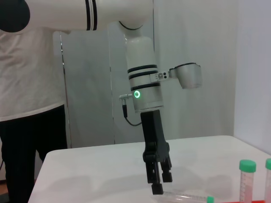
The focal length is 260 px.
The tube at [186, 196] and the white shirt at [29, 85]: which of them is farther from the lens?
The white shirt
Could you estimate how far the spot at [251, 65] is from the camera?
Approx. 78.6 cm
What's the 3D distance the tube at [186, 196] to the white shirt at [29, 85]?
Approx. 85.9 cm
